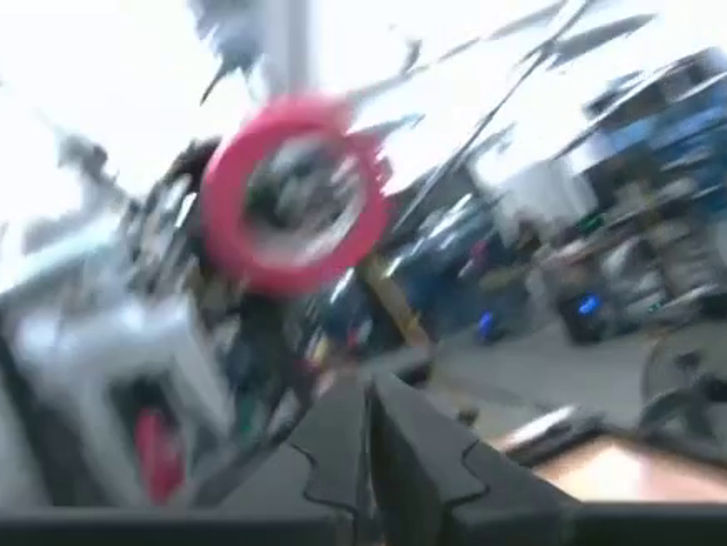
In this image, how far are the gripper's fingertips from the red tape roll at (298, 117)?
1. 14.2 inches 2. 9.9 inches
2
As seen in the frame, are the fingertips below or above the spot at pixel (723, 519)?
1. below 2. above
2
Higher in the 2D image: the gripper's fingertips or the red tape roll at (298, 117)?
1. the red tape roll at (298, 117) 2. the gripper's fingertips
1
